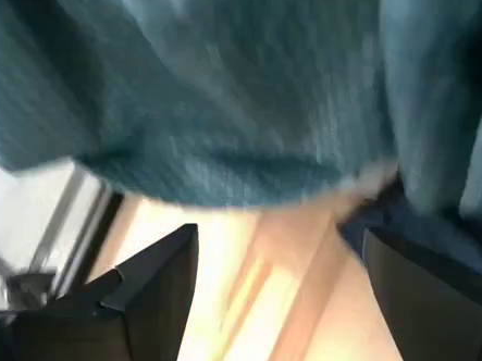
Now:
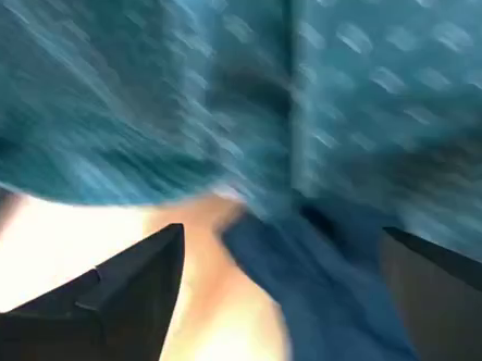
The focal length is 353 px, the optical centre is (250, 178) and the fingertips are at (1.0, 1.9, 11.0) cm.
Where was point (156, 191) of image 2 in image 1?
[272, 192]
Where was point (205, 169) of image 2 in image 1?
[327, 172]
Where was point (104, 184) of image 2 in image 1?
[218, 184]
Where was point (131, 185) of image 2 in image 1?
[246, 186]
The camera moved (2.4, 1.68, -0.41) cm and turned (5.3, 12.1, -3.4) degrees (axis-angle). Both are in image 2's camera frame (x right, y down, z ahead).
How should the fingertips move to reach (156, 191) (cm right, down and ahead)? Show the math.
In image 1: (272, 192)
Lens distortion: small
Corrected for the turn = (272, 192) rotated by (-5.3, -12.1, 3.4) degrees = (195, 224)
Parallax in x = 195 - 156 = 39 px
Pixels from centre = 195 - 250 = -55 px
Depth = (focal length * move right - pixels from centre * move ahead) / parallax = (353 * 2.4 - (-55) * (-0.41)) / 39 = (847.2 - 22.55) / 39 = 824.65 / 39 = 21.1 cm
Right of the camera = (x - centre x) * depth / focal length = (156 - 250) * 21.1 / 353 = -5.6 cm
Down from the camera = (y - centre y) * depth / focal length = (191 - 178) * 21.1 / 353 = 0.8 cm
From the fingertips = (right, down, depth) - fingertips = (-5.6, 0.8, 21.1) - (1.0, 1.9, 11.0) = (-6.6, -1.1, 10.1) cm
Would closing now pinch that exact spot? no
